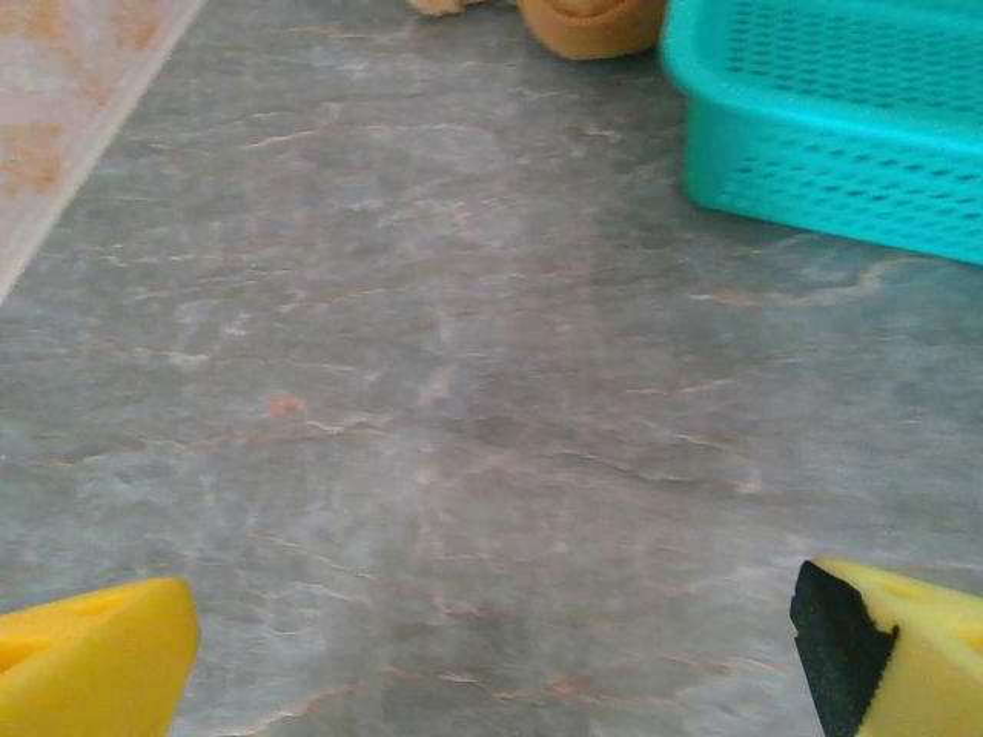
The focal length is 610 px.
<question>How far across, left or right, is the teal basket at (830, 171) from the jaws?
(A) 15.2 cm right
(B) 15.2 cm left</question>
<answer>A</answer>
<question>Estimate the distance from the camera to the teal basket at (830, 171).
(A) 7.7 cm
(B) 14.4 cm
(C) 27.1 cm</question>
<answer>C</answer>
